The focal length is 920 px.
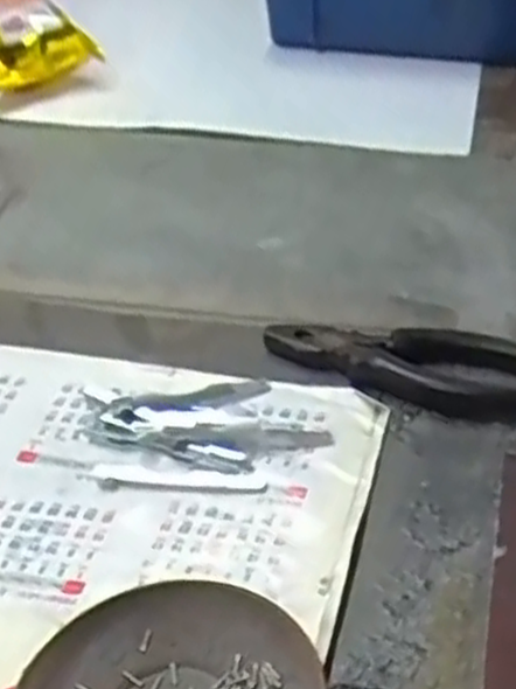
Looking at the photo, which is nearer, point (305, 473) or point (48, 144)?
point (305, 473)

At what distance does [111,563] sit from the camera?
0.404 metres

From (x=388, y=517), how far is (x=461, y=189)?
0.996 ft

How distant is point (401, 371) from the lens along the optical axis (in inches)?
18.38

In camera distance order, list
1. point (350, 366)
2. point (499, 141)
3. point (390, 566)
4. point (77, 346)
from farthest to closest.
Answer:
1. point (499, 141)
2. point (77, 346)
3. point (350, 366)
4. point (390, 566)

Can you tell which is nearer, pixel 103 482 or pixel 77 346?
pixel 103 482

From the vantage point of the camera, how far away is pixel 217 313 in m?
0.549

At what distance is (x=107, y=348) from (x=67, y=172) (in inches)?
8.34

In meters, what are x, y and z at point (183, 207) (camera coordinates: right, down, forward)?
(-0.046, -0.085, 0.636)

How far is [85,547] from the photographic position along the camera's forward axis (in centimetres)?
41.3

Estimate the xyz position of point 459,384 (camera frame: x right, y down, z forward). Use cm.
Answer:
(10.1, 2.0, 46.0)

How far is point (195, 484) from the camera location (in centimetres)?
43.5

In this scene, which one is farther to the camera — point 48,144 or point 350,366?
point 48,144

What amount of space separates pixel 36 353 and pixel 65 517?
0.405 feet

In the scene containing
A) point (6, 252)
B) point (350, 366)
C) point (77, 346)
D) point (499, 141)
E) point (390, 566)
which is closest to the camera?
point (390, 566)

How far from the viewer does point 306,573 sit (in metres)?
0.384

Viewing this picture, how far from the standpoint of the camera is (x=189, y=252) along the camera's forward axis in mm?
600

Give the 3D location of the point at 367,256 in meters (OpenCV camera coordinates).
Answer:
(0.069, -0.053, 0.593)

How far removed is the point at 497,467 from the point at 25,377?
0.255m

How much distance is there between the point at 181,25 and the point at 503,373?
2.680 ft

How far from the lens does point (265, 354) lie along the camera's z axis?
0.510 metres

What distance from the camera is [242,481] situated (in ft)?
1.424

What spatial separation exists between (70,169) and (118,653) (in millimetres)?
421
